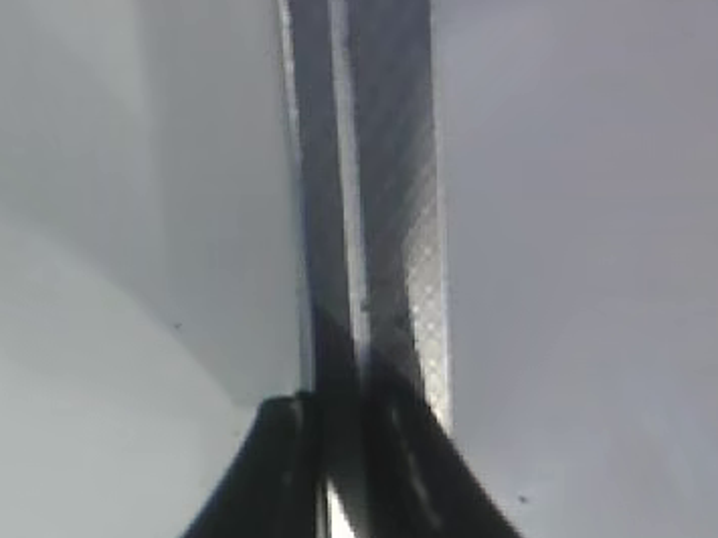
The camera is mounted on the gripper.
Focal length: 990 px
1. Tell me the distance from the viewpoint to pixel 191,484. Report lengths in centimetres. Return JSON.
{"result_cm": 13.5}
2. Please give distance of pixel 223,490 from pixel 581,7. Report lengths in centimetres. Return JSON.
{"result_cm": 7.3}
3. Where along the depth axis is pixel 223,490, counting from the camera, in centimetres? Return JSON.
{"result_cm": 9.5}
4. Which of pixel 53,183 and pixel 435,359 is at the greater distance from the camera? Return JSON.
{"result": "pixel 435,359"}
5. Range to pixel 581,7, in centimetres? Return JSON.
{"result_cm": 12.3}
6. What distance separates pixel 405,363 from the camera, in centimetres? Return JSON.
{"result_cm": 13.6}
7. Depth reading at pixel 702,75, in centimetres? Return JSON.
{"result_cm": 12.9}
